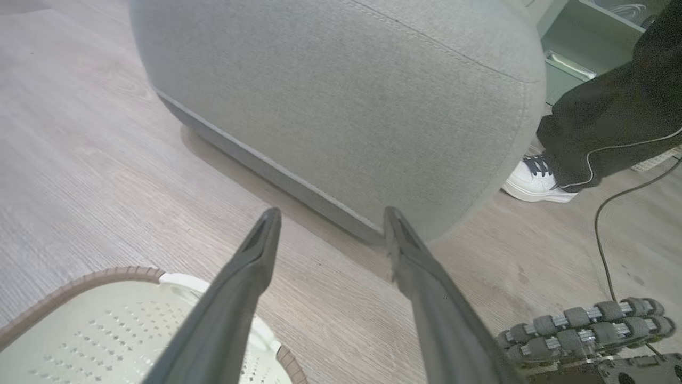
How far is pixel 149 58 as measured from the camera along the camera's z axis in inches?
14.66

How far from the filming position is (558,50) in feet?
4.094

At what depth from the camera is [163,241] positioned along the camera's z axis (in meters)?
0.384

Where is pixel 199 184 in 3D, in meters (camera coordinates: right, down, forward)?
(-0.249, 0.001, 0.463)

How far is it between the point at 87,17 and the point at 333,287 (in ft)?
3.480

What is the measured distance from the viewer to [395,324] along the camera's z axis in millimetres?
393

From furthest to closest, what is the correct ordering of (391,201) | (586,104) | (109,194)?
(586,104) → (109,194) → (391,201)

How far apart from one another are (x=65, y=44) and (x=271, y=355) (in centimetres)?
93.1

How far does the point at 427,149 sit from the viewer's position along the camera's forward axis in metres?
0.260

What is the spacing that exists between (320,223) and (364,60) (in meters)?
0.306

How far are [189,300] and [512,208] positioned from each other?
0.717 meters

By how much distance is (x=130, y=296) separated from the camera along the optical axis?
0.225 meters

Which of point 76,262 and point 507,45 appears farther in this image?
point 76,262

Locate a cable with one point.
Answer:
(597, 236)

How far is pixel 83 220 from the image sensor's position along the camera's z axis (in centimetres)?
37.0

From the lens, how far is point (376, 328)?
38.3 cm

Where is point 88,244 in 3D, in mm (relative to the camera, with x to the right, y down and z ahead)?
(-352, 84, 352)

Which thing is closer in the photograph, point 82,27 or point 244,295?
point 244,295
